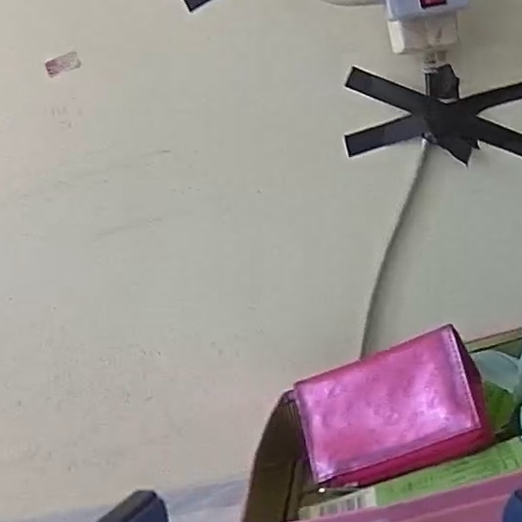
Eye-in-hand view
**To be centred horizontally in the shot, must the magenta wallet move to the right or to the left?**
left

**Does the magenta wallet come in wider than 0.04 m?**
yep

